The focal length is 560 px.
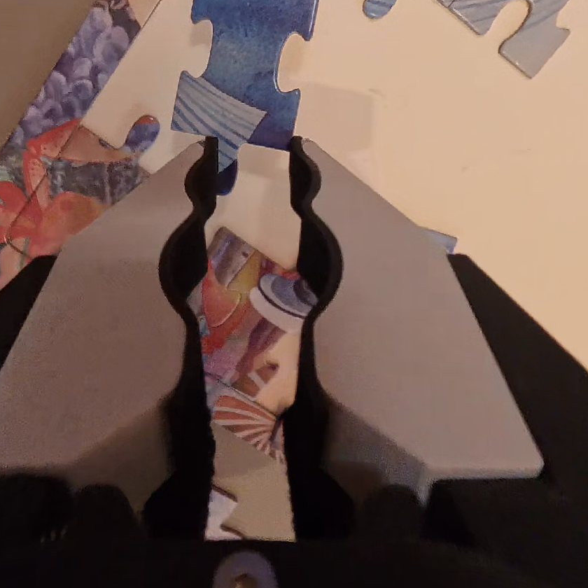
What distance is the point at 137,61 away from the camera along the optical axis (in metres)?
0.156

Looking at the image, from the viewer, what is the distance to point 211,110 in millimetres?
163

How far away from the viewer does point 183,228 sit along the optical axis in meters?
0.098

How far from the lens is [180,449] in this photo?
7.7 centimetres

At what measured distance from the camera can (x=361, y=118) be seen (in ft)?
0.552

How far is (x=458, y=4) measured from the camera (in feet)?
0.510
